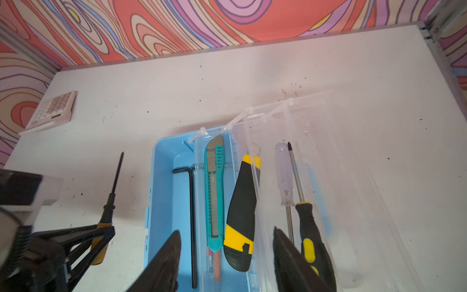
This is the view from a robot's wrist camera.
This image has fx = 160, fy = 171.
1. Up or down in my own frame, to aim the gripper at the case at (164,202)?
down
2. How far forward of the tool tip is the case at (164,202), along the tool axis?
0.17 m
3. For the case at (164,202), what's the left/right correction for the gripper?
0.11 m to the left
